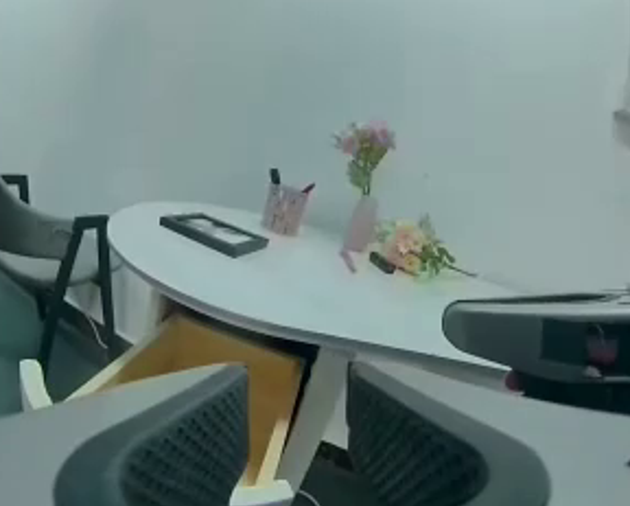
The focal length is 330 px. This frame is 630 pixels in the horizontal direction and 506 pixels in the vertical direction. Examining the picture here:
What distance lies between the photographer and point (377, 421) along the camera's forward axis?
9.8cm

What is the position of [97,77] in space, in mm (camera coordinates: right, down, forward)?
(-885, -688, 1065)

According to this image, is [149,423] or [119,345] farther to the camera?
[119,345]

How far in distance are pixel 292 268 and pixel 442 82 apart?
68.5 cm

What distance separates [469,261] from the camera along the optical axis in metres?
0.88

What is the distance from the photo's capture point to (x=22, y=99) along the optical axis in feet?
3.94

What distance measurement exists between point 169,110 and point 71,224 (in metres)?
0.51

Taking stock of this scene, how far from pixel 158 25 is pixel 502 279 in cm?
142.8

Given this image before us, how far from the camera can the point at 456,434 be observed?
0.226 feet

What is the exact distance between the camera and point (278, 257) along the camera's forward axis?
0.57 meters

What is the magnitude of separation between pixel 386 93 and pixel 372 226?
1.292 feet

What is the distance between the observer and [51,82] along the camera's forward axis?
44.68 inches

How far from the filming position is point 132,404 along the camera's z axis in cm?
8.2

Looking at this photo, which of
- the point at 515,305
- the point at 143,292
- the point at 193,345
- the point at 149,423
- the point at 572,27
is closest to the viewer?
the point at 149,423

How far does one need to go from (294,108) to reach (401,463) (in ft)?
3.15

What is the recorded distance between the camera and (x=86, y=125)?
1112 mm

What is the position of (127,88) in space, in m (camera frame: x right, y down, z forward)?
(-0.706, -0.603, 1.038)

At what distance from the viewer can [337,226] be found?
0.94m

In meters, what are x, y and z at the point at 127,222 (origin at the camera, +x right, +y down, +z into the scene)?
(-0.302, -0.043, 0.488)

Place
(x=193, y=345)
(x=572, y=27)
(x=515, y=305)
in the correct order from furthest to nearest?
(x=572, y=27)
(x=193, y=345)
(x=515, y=305)

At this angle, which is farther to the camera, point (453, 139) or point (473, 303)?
point (453, 139)

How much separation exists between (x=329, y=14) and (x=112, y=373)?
1027 mm

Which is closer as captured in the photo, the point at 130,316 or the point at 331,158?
the point at 331,158
